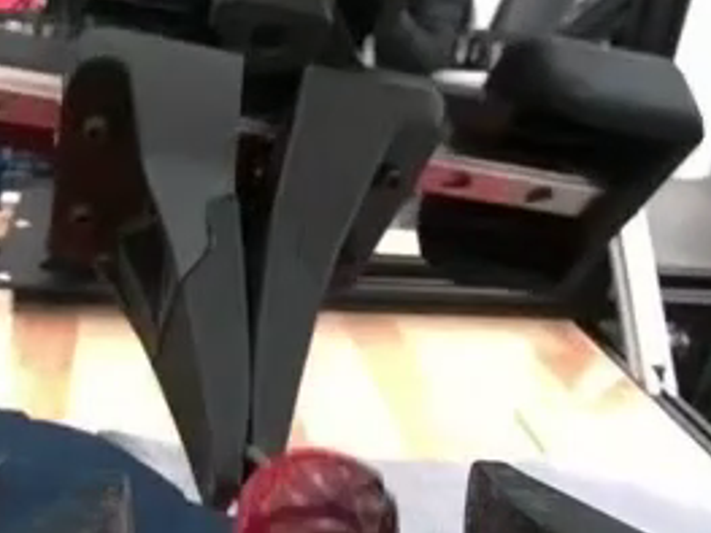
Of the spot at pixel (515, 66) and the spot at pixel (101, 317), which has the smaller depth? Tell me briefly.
The spot at pixel (515, 66) is in front.
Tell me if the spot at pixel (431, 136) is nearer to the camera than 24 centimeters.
Yes
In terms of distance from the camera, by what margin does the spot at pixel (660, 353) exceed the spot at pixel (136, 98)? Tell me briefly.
The gap is 45.4 centimeters.
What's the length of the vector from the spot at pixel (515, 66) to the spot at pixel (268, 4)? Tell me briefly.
My estimate is 5.9 centimeters.
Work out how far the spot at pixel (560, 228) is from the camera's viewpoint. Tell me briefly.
That's 23.3 centimeters.
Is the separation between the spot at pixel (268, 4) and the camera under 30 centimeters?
Yes
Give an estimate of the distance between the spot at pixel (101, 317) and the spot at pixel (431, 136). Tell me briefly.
About 43.3 centimeters.
